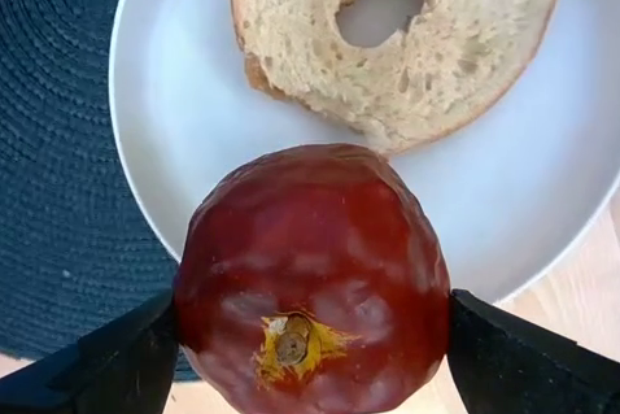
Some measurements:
Q: can you tell me if the toasted round at <407, 61> is down or up from the red apple at <311, 282> in the picture?
1. down
2. up
A: 2.
Q: Which way must the red apple at <311, 282> move to reach the white plate at <551, 191>, left or right?
1. right
2. left
A: 1.
Q: Left or right: which way does the toasted round at <407, 61> travel to reach the red apple at <311, 282> in this shot?
1. left
2. right
A: 1.
